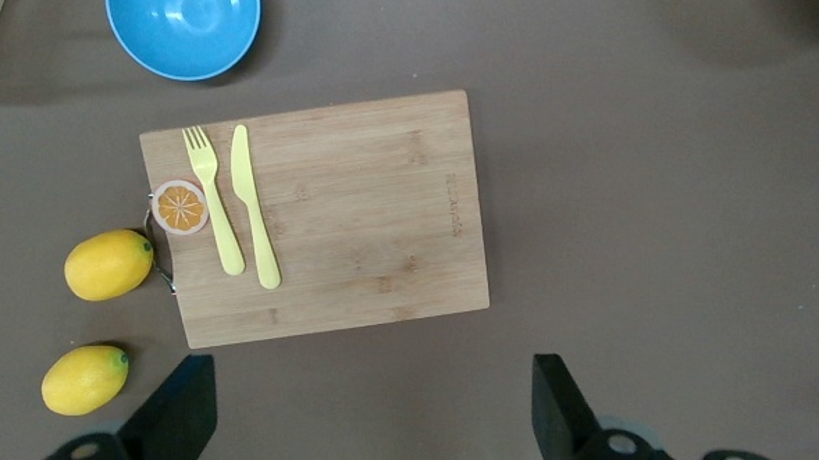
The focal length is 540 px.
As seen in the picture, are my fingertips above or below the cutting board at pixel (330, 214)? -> below
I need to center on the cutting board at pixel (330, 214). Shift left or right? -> left
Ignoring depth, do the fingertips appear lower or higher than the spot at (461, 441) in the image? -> higher
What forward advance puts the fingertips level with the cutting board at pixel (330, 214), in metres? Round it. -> 0.39 m
